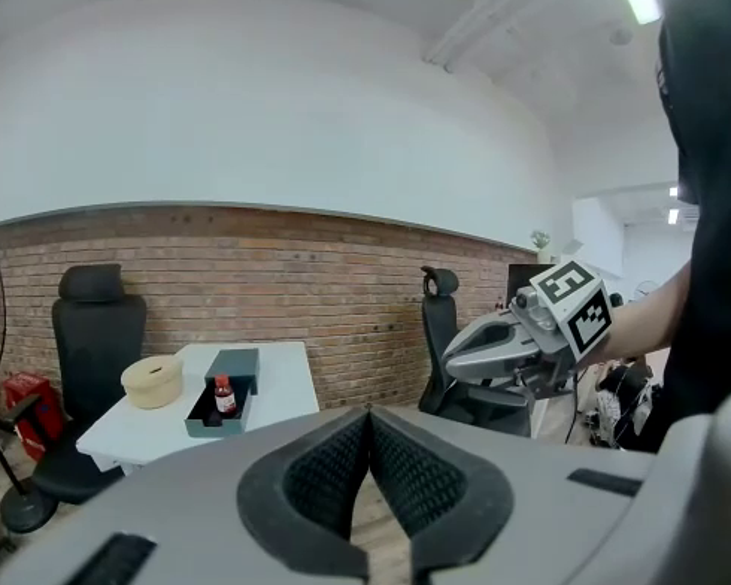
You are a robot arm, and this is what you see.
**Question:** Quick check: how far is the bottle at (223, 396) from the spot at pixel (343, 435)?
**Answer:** 56.1 centimetres

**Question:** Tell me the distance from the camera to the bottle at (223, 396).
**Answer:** 47.9 centimetres

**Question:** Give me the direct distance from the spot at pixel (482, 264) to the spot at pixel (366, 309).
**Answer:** 110.0 centimetres

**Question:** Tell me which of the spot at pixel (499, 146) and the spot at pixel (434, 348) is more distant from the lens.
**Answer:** the spot at pixel (499, 146)

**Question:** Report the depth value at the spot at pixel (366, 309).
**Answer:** 136.7 centimetres

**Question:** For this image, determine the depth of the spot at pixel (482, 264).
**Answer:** 175.6 centimetres

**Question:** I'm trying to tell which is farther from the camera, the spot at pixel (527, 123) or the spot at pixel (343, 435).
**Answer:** the spot at pixel (527, 123)

